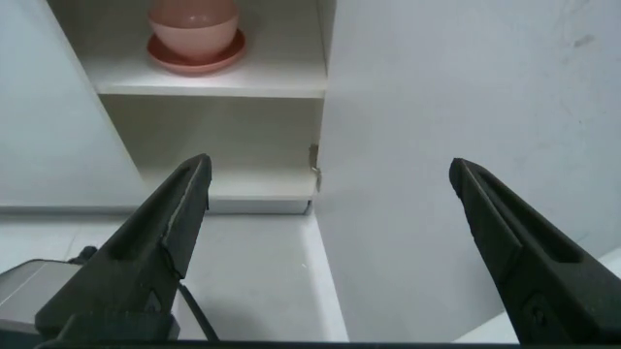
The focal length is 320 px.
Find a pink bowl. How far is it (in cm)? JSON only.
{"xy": [197, 43], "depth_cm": 49.7}
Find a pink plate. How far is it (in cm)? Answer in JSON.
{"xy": [169, 59], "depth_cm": 51.9}
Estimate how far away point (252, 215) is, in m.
0.826
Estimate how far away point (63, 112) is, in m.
0.506
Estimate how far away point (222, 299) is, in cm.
69.0
